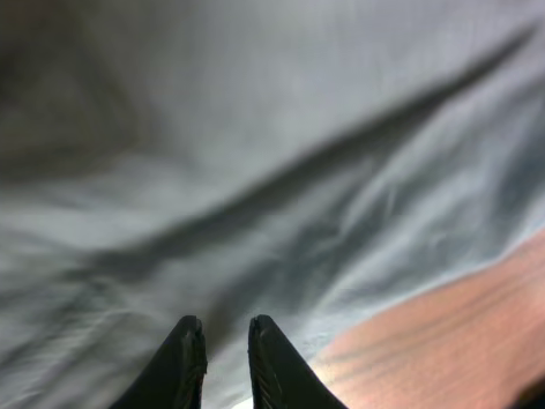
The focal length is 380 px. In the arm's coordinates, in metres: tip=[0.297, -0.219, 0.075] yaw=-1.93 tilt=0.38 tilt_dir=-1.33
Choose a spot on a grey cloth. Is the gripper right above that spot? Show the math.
Grey cloth: pixel (148, 158)
Where the gripper would land: (166, 231)
Gap right in the picture ≈ -0.008 m
Gap up in the picture ≈ 0.035 m
Picture right, in the arm's axes = (cos(yaw), sin(yaw)) = (cos(-1.93), sin(-1.93)) = (-0.352, -0.936)
Picture up, in the arm's axes = (-sin(yaw), cos(yaw)) = (0.936, -0.352)
Move = gap right × picture right + gap up × picture up = -0.008 × (-0.352, -0.936) + 0.035 × (0.936, -0.352) = (0.036, -0.005) m
New position = tip + move = (0.297, -0.219) + (0.036, -0.005) = (0.333, -0.224) m
Distance to move = √(0.036² + (-0.005)²) = 0.036 m
Lined up (within 0.02 m)? 0.036 ≥ 0.02, so no
